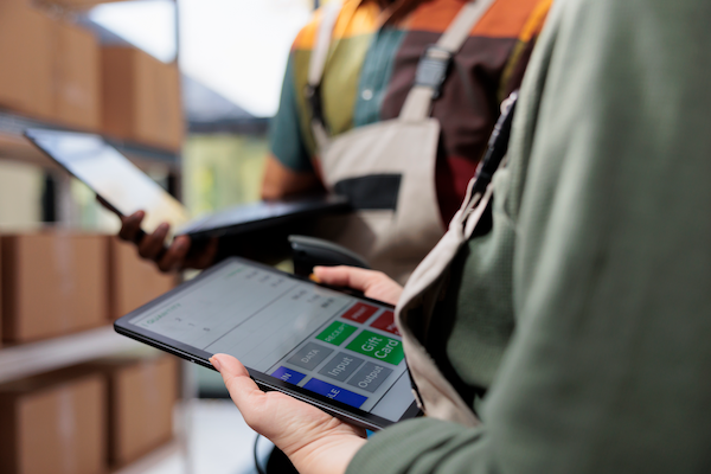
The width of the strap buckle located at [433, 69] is 3.9 cm.
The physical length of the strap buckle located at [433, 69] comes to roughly 6.6 cm.
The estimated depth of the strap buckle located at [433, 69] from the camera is 76.3 cm.
